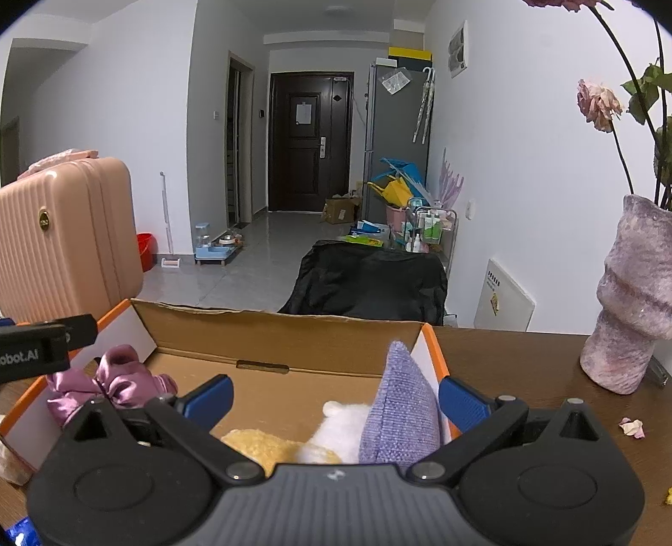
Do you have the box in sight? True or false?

true

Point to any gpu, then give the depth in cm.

not in view

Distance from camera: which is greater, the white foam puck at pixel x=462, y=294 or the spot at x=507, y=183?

can't see any white foam puck

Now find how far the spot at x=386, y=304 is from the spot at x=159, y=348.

81.6 cm

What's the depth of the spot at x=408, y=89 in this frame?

236.3 cm

